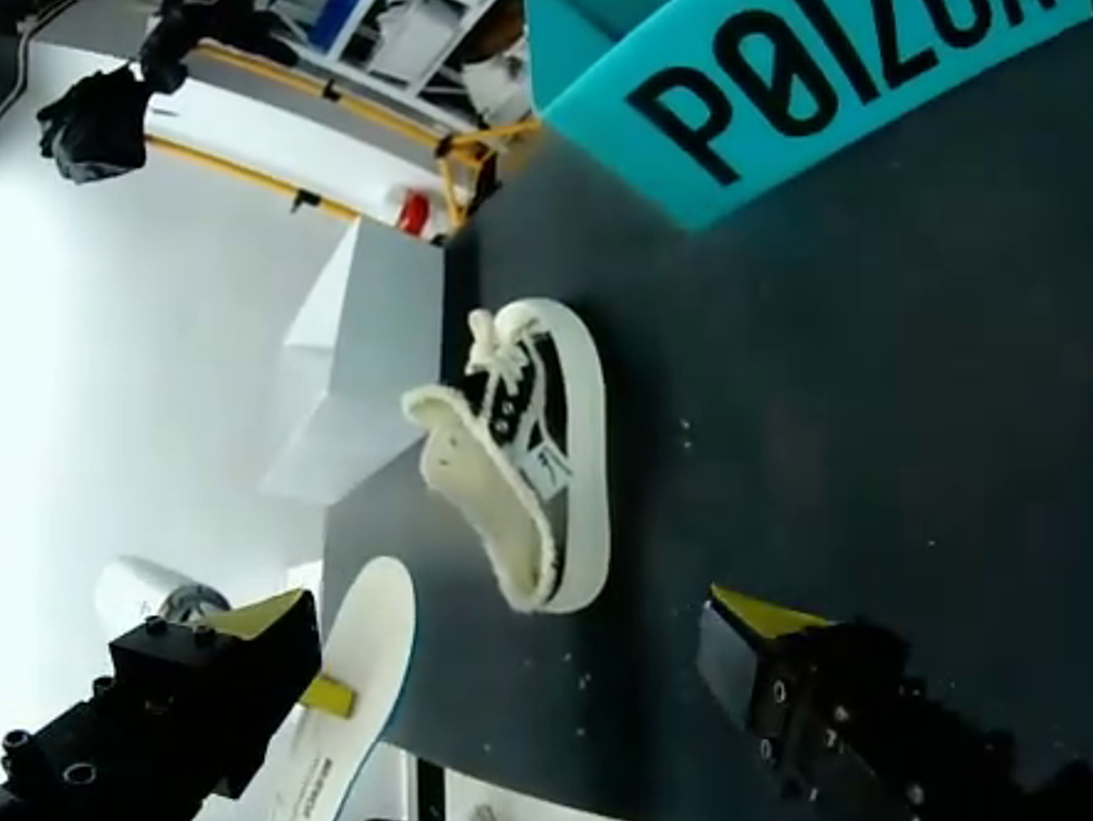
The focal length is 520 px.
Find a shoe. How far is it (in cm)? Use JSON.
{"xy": [518, 433], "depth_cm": 35.4}
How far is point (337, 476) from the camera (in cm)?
74.9
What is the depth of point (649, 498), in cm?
34.0
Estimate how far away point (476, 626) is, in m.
0.456
